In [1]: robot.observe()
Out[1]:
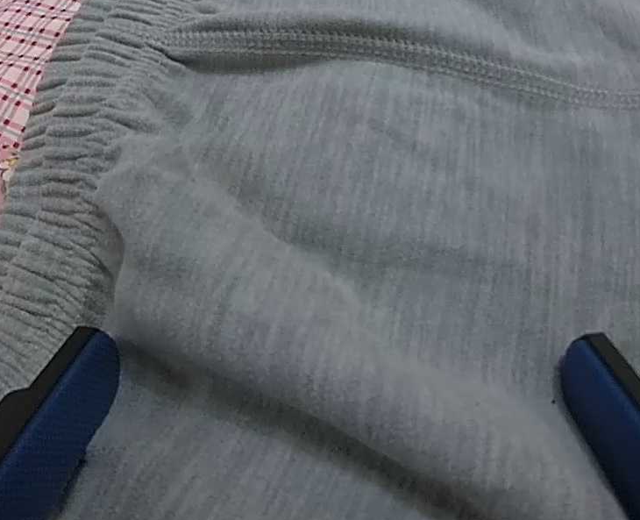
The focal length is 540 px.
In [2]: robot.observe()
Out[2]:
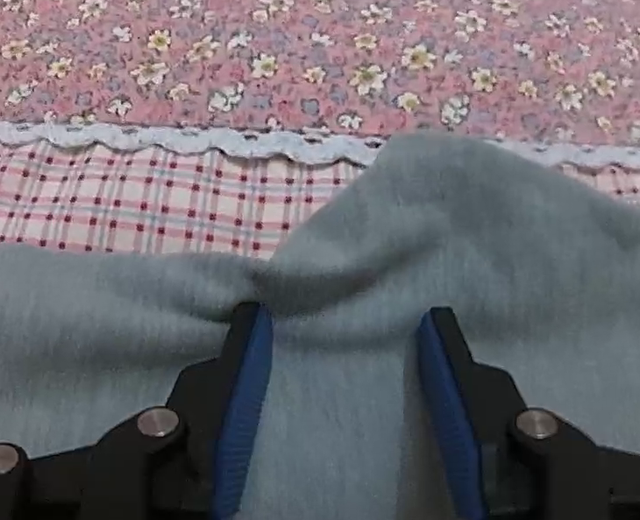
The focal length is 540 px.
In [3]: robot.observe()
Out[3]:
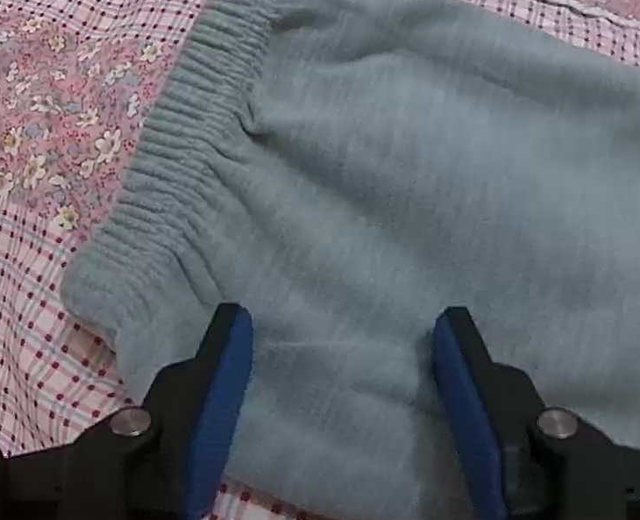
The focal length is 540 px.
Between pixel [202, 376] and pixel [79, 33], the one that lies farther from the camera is pixel [79, 33].
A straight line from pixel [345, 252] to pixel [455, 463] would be 5.5 cm long.
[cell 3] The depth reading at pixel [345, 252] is 12.9 cm.
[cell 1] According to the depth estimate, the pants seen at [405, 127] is 12.7 cm from the camera.
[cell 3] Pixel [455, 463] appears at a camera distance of 10.5 cm.
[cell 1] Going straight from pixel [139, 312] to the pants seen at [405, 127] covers 7.5 cm.
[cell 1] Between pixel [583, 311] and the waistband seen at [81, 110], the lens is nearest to pixel [583, 311].
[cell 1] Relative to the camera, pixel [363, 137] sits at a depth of 12.6 cm.
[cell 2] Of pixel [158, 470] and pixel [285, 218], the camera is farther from pixel [285, 218].
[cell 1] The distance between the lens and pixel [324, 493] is 8.6 cm.
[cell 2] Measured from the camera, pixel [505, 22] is 17.5 cm away.
